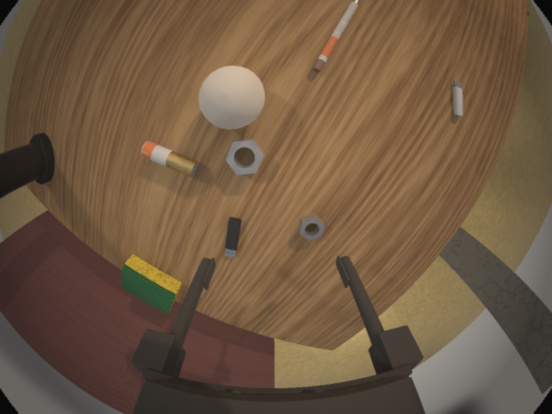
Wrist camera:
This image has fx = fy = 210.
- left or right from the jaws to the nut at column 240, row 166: Left.
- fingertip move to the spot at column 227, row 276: Left: 6.7 centimetres, then down: 7.9 centimetres, then forward: 6.7 centimetres.
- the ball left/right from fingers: Left: 3.2 centimetres.
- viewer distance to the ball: 13.2 centimetres.
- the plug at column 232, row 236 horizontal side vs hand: Left.
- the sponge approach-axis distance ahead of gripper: 3.5 centimetres.
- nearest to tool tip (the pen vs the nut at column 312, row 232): The nut.
